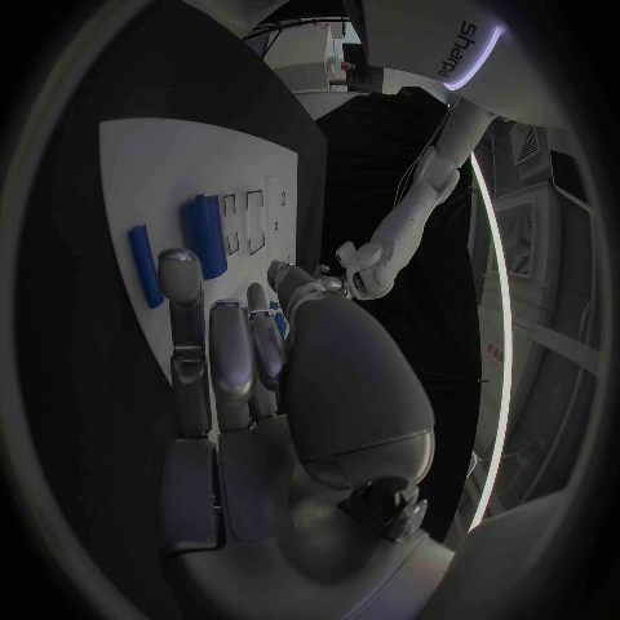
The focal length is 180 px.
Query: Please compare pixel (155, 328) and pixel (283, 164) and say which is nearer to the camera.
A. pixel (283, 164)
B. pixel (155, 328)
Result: B.
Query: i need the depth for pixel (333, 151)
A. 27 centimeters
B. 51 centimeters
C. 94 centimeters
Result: C.
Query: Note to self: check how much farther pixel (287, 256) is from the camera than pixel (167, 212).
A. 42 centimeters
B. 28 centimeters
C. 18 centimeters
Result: B.
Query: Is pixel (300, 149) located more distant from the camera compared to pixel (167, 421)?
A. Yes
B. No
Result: A.
